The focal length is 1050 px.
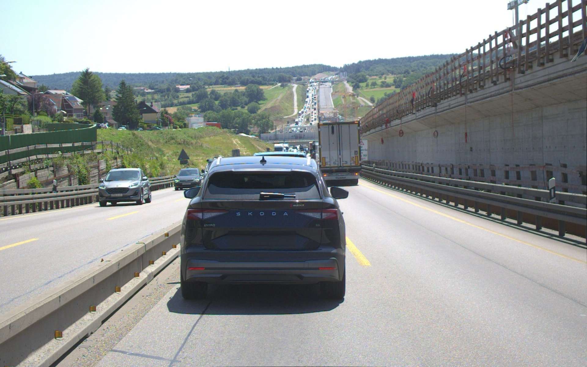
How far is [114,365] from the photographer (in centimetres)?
806

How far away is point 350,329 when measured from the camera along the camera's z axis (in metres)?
9.66

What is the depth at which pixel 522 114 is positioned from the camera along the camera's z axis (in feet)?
138

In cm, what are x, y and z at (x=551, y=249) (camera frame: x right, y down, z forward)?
(464, 123, 1872)

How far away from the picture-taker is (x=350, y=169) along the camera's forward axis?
6454 centimetres

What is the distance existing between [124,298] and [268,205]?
6.21 ft

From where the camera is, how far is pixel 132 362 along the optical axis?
8.14 metres

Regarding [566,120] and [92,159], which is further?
[92,159]

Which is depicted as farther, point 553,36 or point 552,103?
point 552,103

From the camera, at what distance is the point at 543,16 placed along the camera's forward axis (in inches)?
1325

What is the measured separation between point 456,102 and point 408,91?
23.7m

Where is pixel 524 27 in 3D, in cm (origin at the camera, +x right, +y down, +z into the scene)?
(810, -525, 3650)

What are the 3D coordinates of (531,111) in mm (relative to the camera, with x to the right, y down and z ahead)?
(9289, -2638, 40571)

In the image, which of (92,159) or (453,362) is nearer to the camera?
(453,362)

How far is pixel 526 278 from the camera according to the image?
548 inches

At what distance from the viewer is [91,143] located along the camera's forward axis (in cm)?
5803

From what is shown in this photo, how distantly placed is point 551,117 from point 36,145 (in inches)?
834

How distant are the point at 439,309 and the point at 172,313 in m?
2.81

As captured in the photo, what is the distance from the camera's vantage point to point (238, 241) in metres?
10.6

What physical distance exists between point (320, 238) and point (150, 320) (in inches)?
73.6

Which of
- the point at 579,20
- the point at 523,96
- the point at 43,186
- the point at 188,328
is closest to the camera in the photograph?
the point at 188,328

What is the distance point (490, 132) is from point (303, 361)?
139ft

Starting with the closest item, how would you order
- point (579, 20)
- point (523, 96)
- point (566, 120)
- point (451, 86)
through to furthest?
1. point (579, 20)
2. point (566, 120)
3. point (523, 96)
4. point (451, 86)
